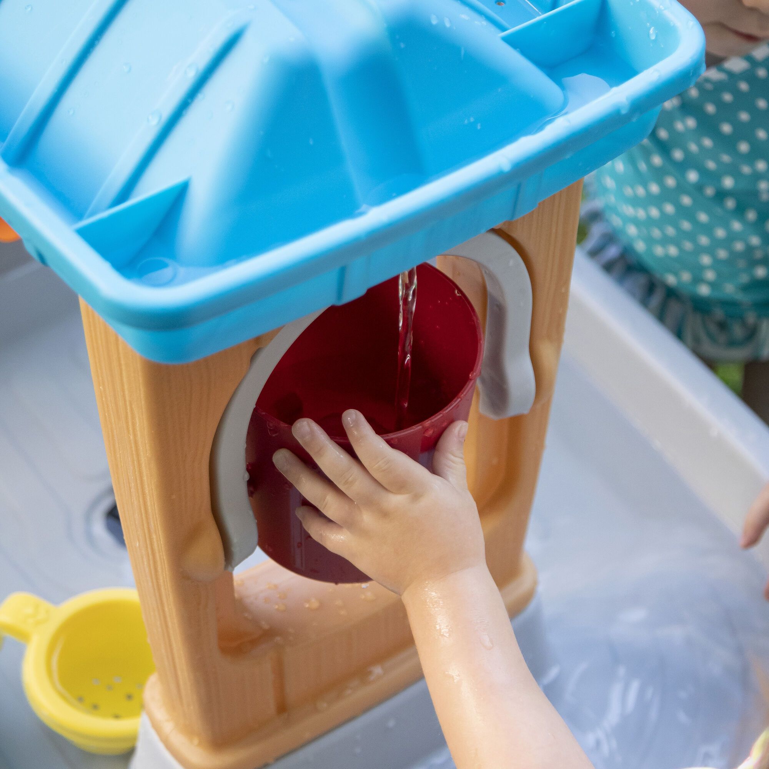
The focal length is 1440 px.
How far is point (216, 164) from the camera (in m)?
0.52
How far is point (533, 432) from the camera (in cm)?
72.5
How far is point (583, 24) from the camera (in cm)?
57.9
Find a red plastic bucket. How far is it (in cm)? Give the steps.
Pixel: (363, 387)
Edges: (260, 546), (451, 281)
Span in the image = √((451 − 260)² + (546 − 281)²) = 327 px
True span ≈ 16.1 cm
Distance from the camera = focal length × true span / span in the image = 1440 × 16.1 / 327 = 70.9 cm
